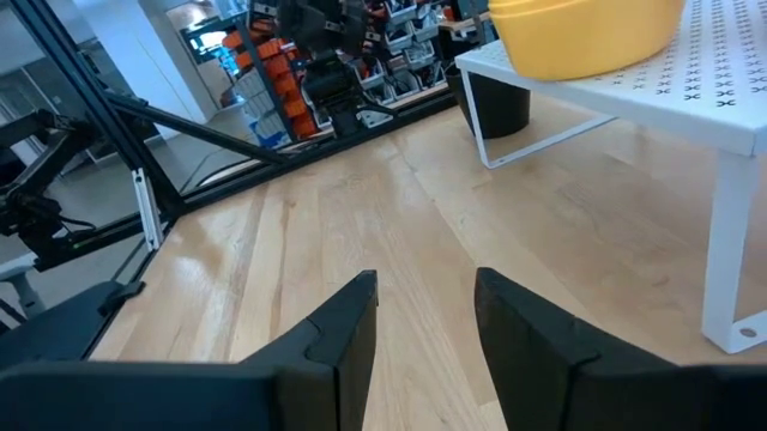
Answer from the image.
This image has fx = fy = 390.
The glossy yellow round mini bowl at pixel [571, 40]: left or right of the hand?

Confirmed: right.

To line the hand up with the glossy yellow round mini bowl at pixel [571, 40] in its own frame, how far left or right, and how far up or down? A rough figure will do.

The gripper should go 10cm to the right and 7cm up.

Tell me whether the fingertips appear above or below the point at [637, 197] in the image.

The fingertips appear below the point at [637, 197] in the image.

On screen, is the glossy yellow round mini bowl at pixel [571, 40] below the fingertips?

No.

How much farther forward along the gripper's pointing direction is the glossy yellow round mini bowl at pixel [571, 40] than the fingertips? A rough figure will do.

Estimated 15cm.

